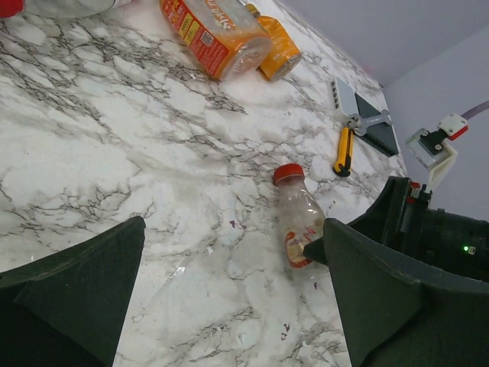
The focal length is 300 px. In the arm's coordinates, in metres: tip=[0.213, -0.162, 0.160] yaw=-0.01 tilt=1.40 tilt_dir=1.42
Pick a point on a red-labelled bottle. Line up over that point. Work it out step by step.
Red-labelled bottle: at (301, 215)
Spot straight below the gripper: (126, 272)
Offset right in the image: about 0.192 m
Offset up in the image: about 0.090 m
Image right, in the arm's axes = (cos(yaw), sin(yaw)) = (cos(-0.01), sin(-0.01)) = (1.000, -0.010)
Image up, in the arm's axes = (-sin(yaw), cos(yaw)) = (0.010, 1.000)
Move = offset right * image right + offset up * image up = 0.192 * (1.000, -0.010) + 0.090 * (0.010, 1.000) = (0.193, 0.088) m
Target = tip + move = (0.213, -0.162) + (0.193, 0.088) = (0.406, -0.074) m
Length of the move = sqrt(0.193^2 + 0.088^2) = 0.212 m
Lined up to begin with (within 0.02 m)? 0.212 >= 0.02, so no
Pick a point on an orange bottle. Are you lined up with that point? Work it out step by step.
Orange bottle: at (284, 56)
Spot straight below the gripper: (126, 272)
Offset right in the image: about 0.159 m
Offset up in the image: about 0.335 m
Image right, in the arm's axes = (cos(yaw), sin(yaw)) = (cos(-0.01), sin(-0.01)) = (1.000, -0.010)
Image up, in the arm's axes = (-sin(yaw), cos(yaw)) = (0.010, 1.000)
Move = offset right * image right + offset up * image up = 0.159 * (1.000, -0.010) + 0.335 * (0.010, 1.000) = (0.162, 0.333) m
Target = tip + move = (0.213, -0.162) + (0.162, 0.333) = (0.375, 0.171) m
Length of the move = sqrt(0.162^2 + 0.333^2) = 0.370 m
Lined up (within 0.02 m)? 0.370 >= 0.02, so no
